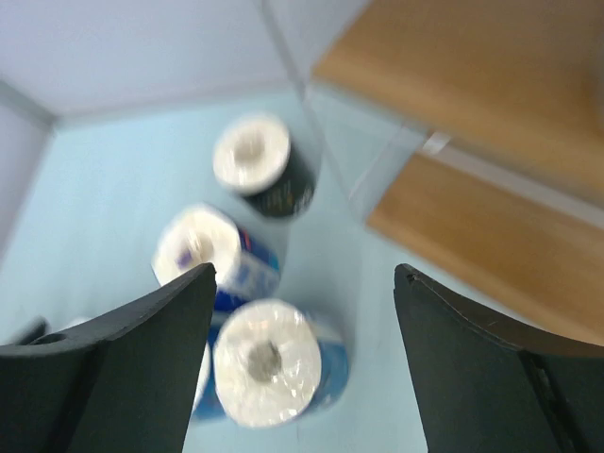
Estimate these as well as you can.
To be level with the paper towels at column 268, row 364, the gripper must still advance thirty-four millimetres.
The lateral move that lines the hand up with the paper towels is thirty-three millimetres left.
